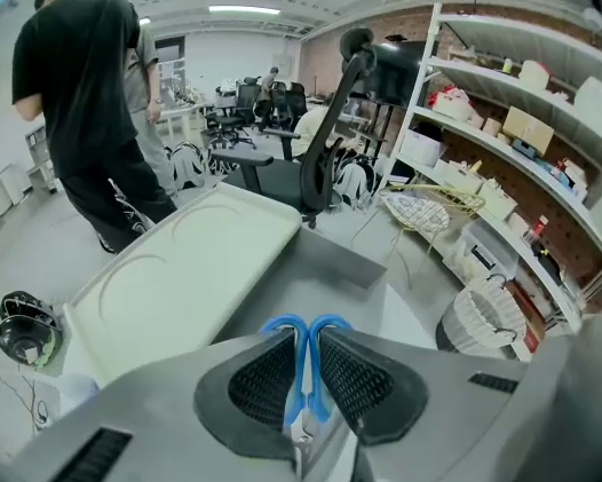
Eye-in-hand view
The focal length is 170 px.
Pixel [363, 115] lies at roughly 206 centimetres from the camera.
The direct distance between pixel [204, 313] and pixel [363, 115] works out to 284 centimetres.
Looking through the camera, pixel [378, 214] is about 156 centimetres away.
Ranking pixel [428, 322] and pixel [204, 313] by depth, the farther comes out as pixel [428, 322].
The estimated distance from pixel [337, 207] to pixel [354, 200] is 17 centimetres.
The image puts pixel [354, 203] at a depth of 156 centimetres.
